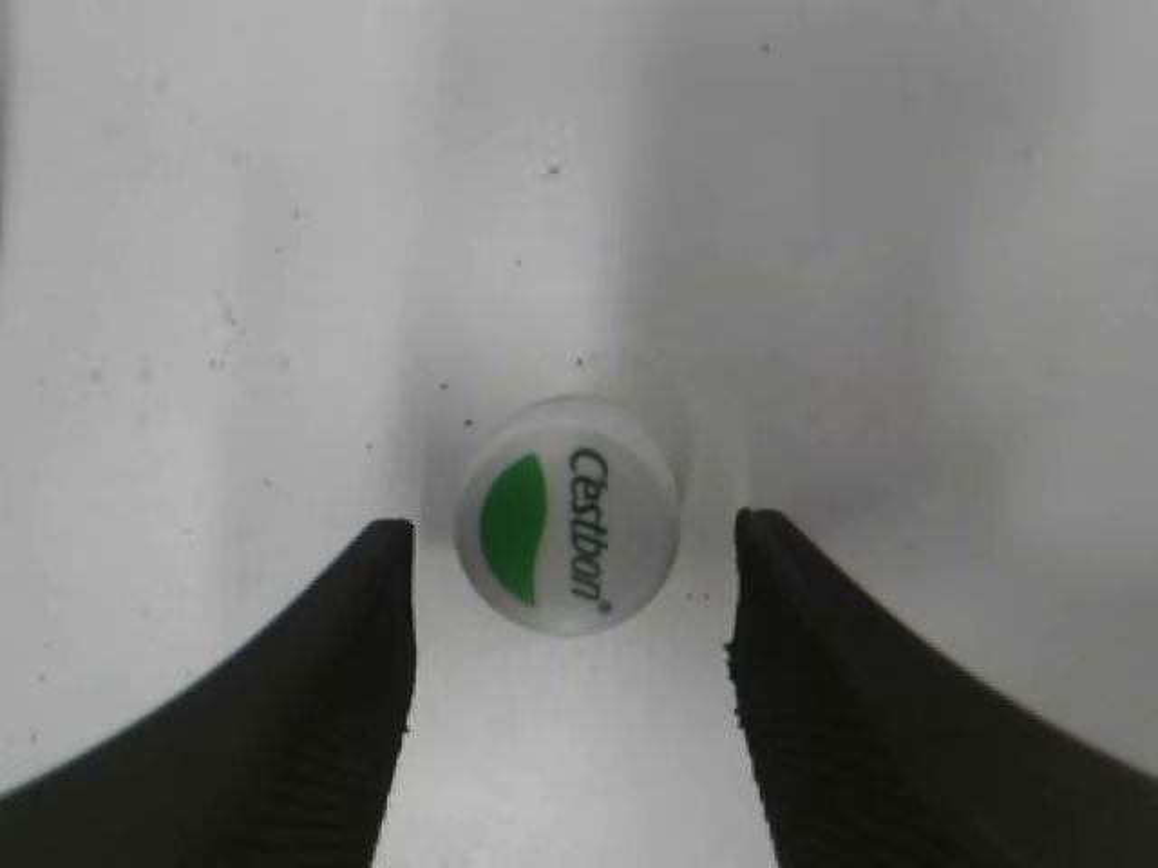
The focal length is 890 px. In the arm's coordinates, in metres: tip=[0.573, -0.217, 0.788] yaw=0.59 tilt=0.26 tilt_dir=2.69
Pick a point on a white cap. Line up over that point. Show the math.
White cap: pixel (565, 516)
Going straight down, the gripper lands at: (574, 588)
Gap right in the picture ≈ 0.000 m
Gap up in the picture ≈ 0.012 m
Picture right, in the arm's axes = (cos(yaw), sin(yaw)) = (cos(0.59), sin(0.59)) = (0.831, 0.556)
Picture up, in the arm's axes = (-sin(yaw), cos(yaw)) = (-0.556, 0.831)
Move = gap right × picture right + gap up × picture up = 0.000 × (0.831, 0.556) + 0.012 × (-0.556, 0.831) = (-0.007, 0.010) m
New position = tip + move = (0.573, -0.217) + (-0.007, 0.010) = (0.566, -0.207) m
Distance to move = √((-0.007)² + 0.010²) = 0.012 m
Lined up before the move (within 0.02 m)? 0.012 < 0.02, so yes
